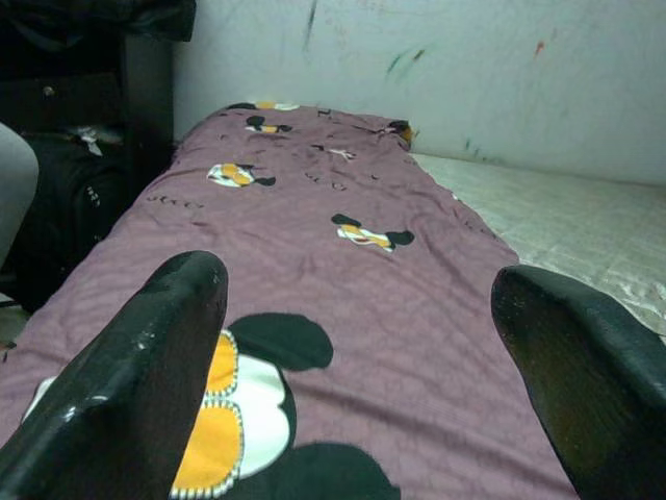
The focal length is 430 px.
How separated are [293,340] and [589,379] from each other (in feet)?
1.17

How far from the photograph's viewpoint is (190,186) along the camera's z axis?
76.6cm

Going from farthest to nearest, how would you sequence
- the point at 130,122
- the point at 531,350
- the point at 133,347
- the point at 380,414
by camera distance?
the point at 130,122
the point at 380,414
the point at 531,350
the point at 133,347

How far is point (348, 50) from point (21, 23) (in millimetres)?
812

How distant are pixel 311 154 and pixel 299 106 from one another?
1.184 feet

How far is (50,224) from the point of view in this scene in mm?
880

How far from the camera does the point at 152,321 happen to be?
67mm

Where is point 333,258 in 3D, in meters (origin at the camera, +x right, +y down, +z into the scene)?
(-0.003, 0.015, 0.587)

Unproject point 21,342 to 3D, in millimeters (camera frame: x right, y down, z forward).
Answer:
(-278, 83, 376)

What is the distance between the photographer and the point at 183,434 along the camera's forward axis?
0.251ft

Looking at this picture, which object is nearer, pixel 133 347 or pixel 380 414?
pixel 133 347

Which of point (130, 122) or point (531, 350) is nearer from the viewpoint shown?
point (531, 350)

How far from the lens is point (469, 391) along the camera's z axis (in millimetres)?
379

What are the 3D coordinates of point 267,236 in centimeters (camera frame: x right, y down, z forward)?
(-9.9, -1.6, 62.2)

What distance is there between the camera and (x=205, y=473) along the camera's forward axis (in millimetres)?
272

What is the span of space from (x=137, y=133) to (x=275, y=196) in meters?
0.50

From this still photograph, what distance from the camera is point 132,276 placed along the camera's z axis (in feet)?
1.57

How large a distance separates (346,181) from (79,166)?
1.904 ft

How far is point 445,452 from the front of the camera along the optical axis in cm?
30.6

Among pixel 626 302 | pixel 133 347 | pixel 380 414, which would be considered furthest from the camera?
pixel 626 302

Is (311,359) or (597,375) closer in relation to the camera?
(597,375)

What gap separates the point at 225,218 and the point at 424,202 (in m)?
0.41

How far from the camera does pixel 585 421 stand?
6.8 centimetres
